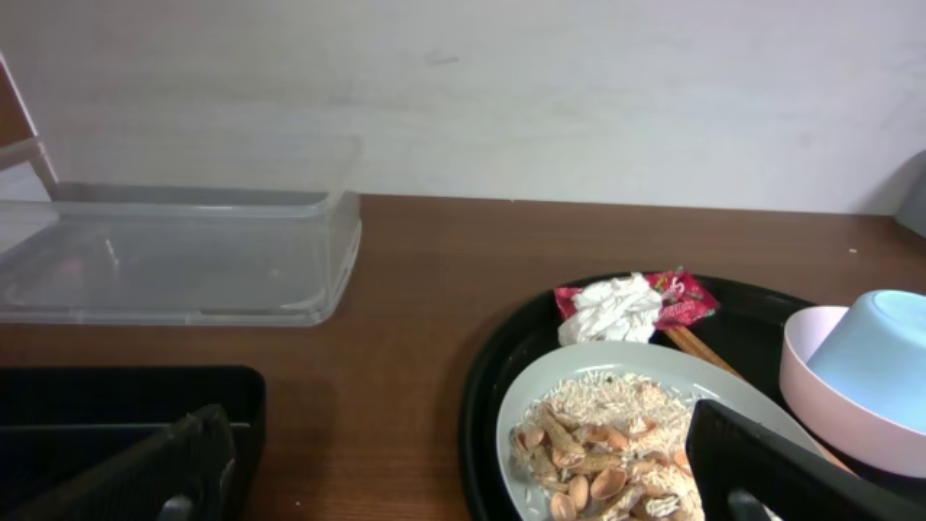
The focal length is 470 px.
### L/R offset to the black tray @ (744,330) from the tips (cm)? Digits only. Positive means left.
-23.6

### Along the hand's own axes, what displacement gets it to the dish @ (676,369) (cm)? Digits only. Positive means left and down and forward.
[-15.1, 14.2, 19.3]

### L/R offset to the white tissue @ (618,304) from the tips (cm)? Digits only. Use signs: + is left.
-12.2

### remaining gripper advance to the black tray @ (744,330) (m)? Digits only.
0.256

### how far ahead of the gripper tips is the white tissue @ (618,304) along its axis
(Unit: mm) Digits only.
246

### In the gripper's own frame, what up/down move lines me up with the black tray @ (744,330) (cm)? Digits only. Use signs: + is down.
15.3

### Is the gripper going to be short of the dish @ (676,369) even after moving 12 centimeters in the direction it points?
yes

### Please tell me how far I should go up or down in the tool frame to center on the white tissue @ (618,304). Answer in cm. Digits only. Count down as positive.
12.1

